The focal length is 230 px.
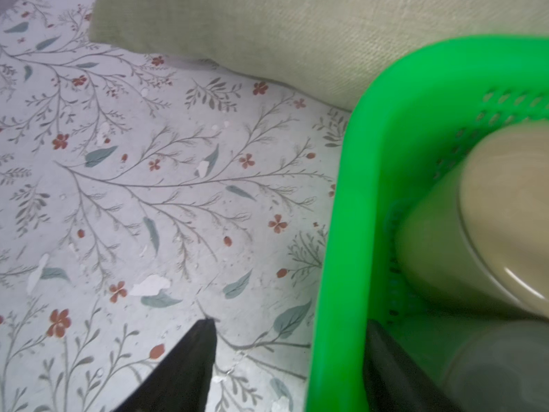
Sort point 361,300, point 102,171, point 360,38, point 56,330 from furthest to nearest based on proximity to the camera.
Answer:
point 102,171 → point 56,330 → point 360,38 → point 361,300

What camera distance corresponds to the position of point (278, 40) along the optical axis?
0.161 meters

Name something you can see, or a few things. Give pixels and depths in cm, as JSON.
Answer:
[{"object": "green wall", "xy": [348, 221], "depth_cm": 8.7}, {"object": "beige canister", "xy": [532, 242], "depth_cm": 7.7}]

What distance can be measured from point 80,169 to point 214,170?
0.433 ft

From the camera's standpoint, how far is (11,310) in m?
0.193

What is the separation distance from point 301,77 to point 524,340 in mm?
183

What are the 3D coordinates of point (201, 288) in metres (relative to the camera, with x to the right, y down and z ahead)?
(-0.055, 0.058, 0.180)

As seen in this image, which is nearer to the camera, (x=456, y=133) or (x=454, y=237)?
(x=454, y=237)

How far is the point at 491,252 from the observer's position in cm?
8.1

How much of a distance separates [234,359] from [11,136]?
310 mm

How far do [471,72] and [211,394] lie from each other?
0.744ft

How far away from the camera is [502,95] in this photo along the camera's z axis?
0.109 m

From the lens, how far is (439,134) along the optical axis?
0.440ft

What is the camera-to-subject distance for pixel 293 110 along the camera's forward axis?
8.77 inches

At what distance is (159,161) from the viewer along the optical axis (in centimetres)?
22.2

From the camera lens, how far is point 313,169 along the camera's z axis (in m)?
0.201

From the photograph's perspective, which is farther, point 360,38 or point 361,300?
point 360,38

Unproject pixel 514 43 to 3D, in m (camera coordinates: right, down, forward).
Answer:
(0.112, -0.070, 0.101)
